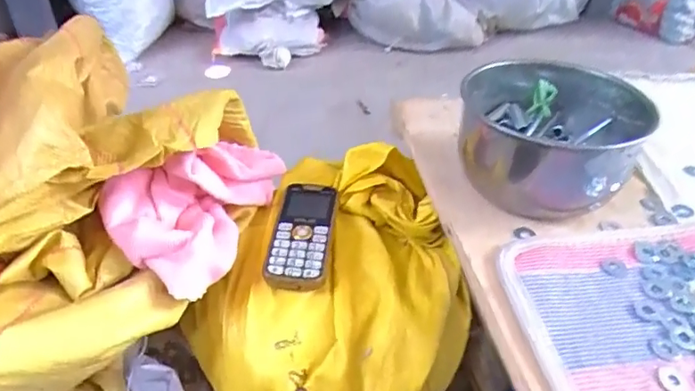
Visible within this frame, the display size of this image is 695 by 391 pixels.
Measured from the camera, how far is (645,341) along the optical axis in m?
0.36

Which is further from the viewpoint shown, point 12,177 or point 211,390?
point 211,390

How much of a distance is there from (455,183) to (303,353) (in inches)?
8.79

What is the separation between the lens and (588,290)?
0.40 metres

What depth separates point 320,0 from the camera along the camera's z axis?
219.5 cm

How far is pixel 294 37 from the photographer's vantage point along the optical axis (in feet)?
6.12

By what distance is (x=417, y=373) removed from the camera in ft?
1.45

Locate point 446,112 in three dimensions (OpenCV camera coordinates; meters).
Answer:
(0.123, -0.103, 0.643)

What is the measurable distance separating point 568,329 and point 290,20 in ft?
6.30

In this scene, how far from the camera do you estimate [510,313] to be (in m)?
0.39

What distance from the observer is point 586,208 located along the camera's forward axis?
45.7 cm

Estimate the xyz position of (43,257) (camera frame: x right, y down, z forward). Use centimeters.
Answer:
(-25.9, 5.3, 44.1)

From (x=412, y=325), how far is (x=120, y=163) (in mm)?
292

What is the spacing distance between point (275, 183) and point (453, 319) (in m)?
0.23

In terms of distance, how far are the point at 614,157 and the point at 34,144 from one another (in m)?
0.45

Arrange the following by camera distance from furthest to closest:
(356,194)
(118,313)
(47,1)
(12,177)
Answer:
(47,1), (356,194), (118,313), (12,177)

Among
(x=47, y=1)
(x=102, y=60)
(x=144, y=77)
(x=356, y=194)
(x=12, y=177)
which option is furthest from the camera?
(x=144, y=77)

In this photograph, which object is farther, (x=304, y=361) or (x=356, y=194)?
(x=356, y=194)

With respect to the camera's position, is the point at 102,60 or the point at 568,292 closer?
the point at 568,292

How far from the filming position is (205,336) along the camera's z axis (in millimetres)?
536

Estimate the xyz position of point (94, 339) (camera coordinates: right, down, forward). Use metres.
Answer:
(-0.195, 0.111, 0.402)

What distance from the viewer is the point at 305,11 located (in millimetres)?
2032

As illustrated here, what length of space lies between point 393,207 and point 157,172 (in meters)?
0.24
